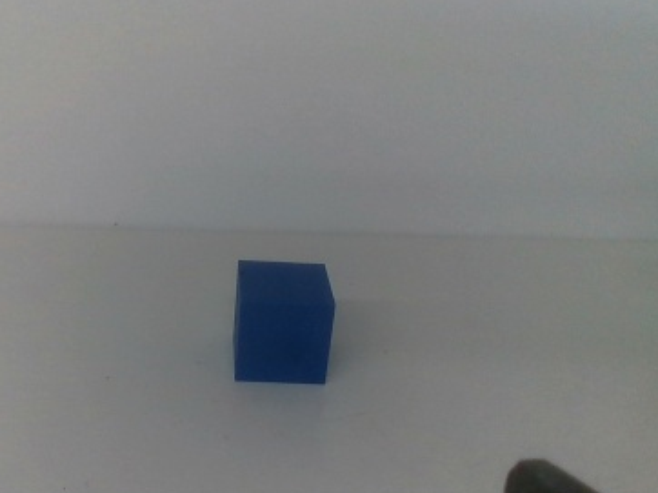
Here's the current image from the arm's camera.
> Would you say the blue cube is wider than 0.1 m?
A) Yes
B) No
B) No
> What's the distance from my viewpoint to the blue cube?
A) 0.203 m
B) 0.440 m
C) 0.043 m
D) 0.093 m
B) 0.440 m
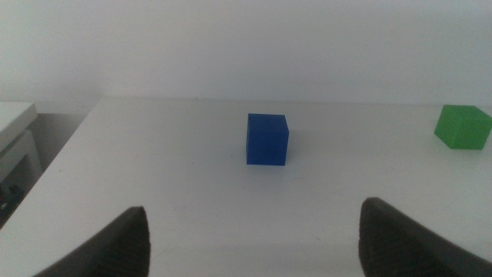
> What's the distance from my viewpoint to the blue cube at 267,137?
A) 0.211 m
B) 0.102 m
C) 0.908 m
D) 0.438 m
D) 0.438 m
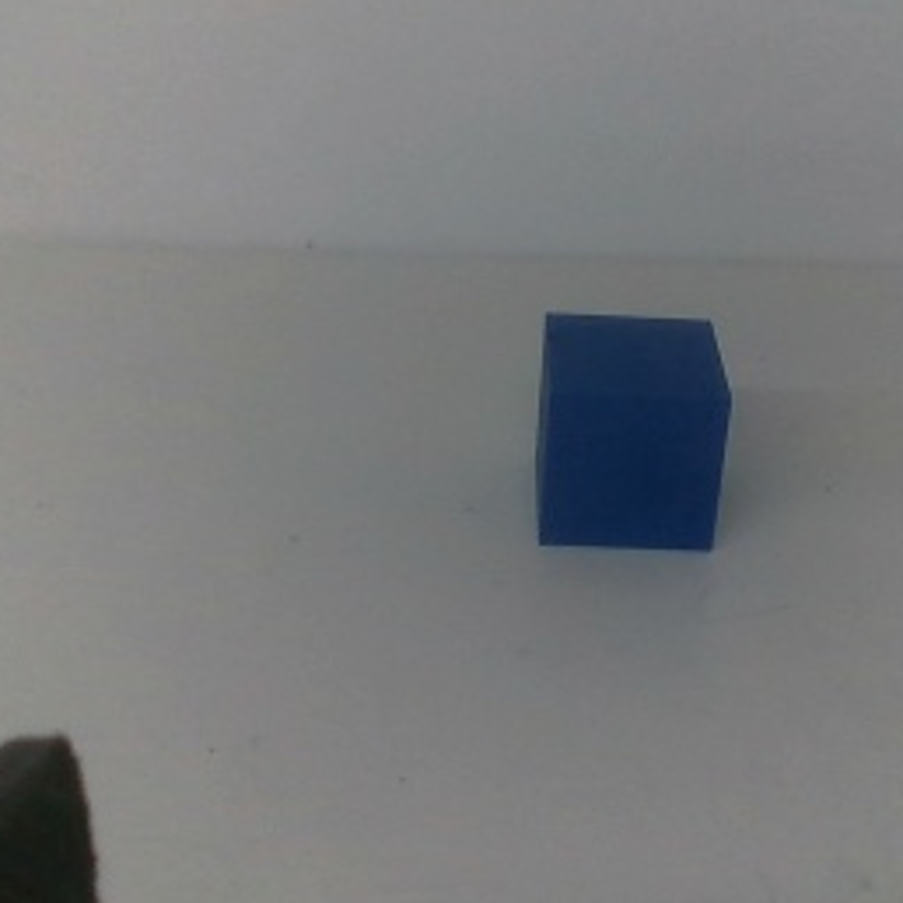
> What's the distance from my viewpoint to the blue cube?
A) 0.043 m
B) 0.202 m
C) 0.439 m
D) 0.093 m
C) 0.439 m
